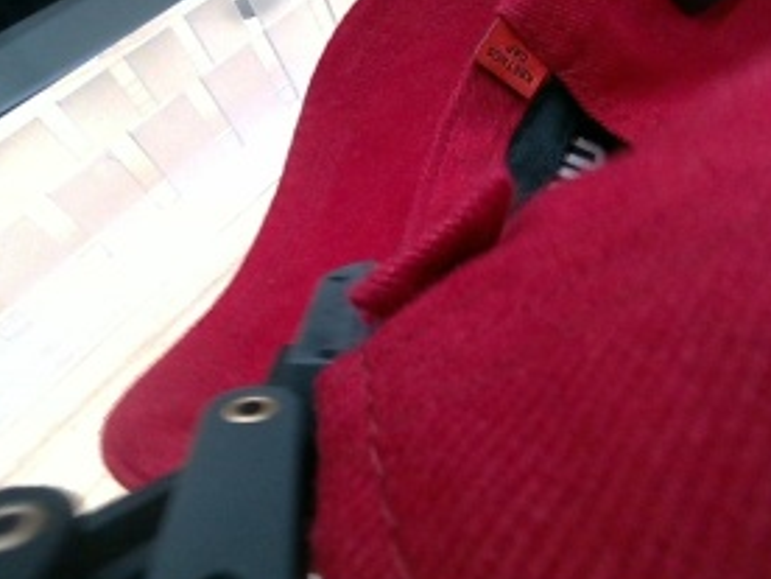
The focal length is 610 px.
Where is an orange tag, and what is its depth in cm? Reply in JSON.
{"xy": [515, 57], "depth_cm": 15.4}
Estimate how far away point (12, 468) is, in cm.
23.0
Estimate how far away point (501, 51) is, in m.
0.153
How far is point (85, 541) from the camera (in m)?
0.069
